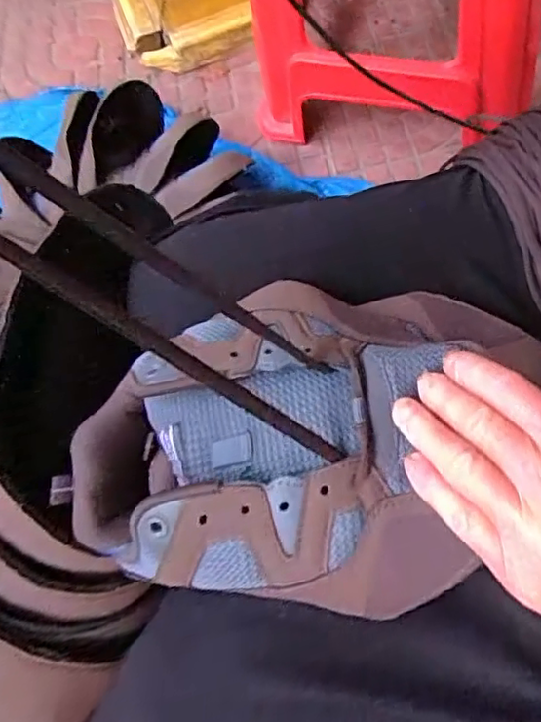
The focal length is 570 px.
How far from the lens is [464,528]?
23.8 cm

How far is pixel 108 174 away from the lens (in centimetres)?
71.4

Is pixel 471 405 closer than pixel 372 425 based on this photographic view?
Yes

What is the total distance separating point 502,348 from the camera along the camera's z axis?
0.332m

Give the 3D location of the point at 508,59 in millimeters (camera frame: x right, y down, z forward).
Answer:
(271, -340, 556)

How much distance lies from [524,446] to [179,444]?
0.154 m

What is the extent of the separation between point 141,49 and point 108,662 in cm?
82.4

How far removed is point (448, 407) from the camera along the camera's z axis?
249mm

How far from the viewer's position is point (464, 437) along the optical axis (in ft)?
0.781

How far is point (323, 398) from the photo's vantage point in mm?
272

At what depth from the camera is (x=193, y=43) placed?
0.841 meters

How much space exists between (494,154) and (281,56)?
0.527m

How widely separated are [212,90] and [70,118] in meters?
0.261

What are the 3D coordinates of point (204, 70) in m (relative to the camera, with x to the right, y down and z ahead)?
(-0.115, -0.471, 0.882)

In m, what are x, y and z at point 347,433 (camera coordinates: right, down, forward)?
(0.036, 0.027, 0.266)

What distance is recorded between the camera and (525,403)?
228 millimetres

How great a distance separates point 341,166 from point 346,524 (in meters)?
0.631

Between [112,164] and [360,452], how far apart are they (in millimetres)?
581

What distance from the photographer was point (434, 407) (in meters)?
0.259
